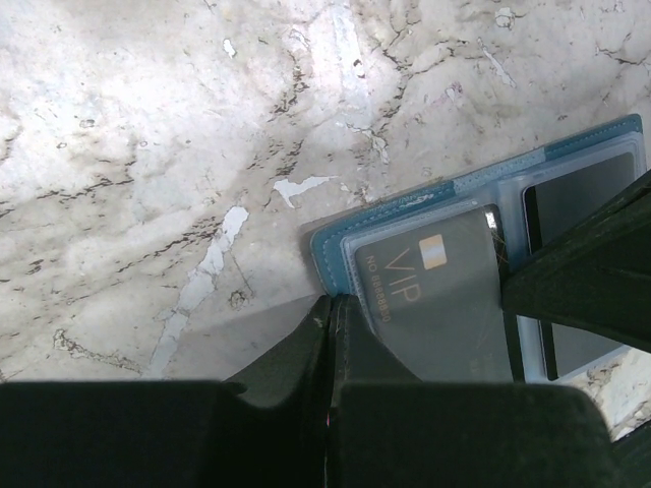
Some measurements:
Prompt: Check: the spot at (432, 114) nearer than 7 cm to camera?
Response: no

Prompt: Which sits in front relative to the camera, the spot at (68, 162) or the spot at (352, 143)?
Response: the spot at (68, 162)

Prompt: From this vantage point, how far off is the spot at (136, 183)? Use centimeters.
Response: 12.7 cm

